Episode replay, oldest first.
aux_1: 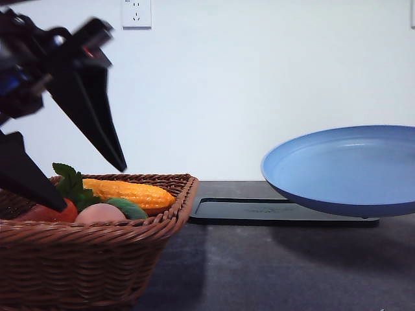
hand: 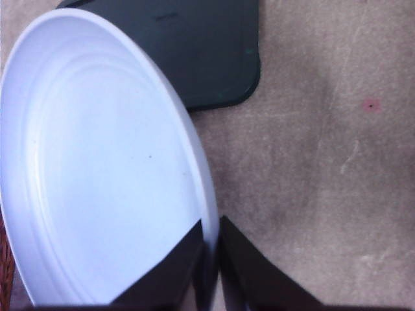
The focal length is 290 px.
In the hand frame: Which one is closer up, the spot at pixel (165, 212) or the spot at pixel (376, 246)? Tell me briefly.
the spot at pixel (165, 212)

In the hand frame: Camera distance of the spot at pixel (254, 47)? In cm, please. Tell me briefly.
22.7 cm, roughly.

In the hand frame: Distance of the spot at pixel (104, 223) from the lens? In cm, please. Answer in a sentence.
It's 18.9 cm away.

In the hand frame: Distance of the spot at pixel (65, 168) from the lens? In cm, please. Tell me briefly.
Roughly 20.6 cm from the viewpoint.

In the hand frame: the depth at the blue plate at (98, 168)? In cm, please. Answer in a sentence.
The blue plate at (98, 168) sits about 18.5 cm away.

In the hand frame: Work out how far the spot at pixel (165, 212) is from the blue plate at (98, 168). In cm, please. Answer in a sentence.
The distance is about 6.4 cm.

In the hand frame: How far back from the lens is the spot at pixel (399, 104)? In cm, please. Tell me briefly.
Maybe 18.3 cm.

